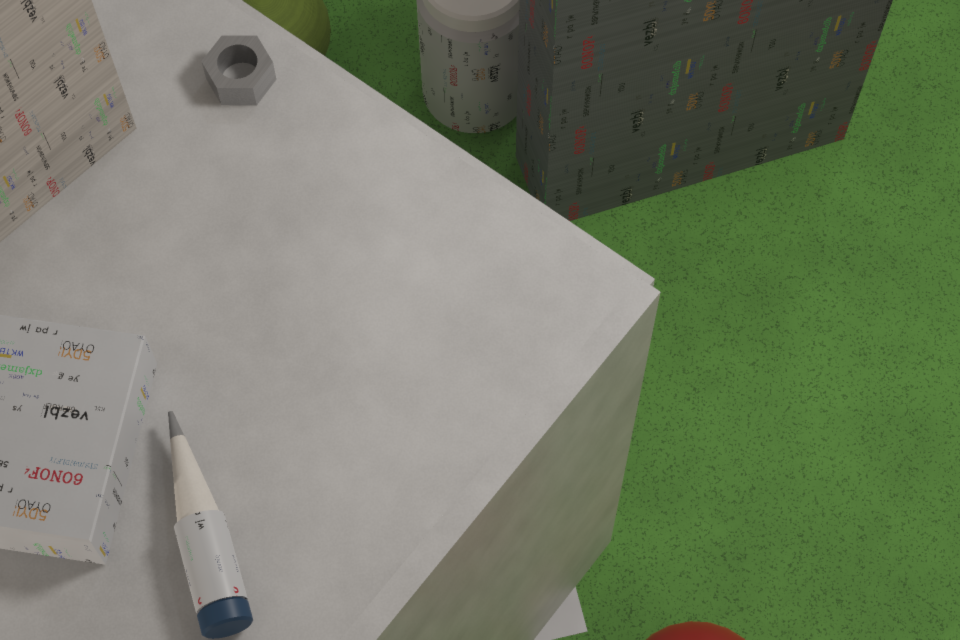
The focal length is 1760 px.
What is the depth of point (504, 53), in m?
1.02
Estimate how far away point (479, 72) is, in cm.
103.0
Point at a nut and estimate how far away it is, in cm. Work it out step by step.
Location: (235, 54)
Edges: (220, 37), (258, 102)
Apparent size = √((258 − 220)² + (102 − 37)²) = 75 px
Actual size ≈ 3.2 cm
Depth = focal length × actual size ÷ apparent size = 1760 × 3.2 ÷ 75 = 75.1 cm
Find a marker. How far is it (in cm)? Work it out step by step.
Location: (206, 547)
Edges: (175, 529), (224, 517)
Apparent size = √((224 − 175)² + (529 − 517)²) = 50 px
Actual size ≈ 1.8 cm
Depth = focal length × actual size ÷ apparent size = 1760 × 1.8 ÷ 50 = 63.4 cm
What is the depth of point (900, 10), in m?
1.14
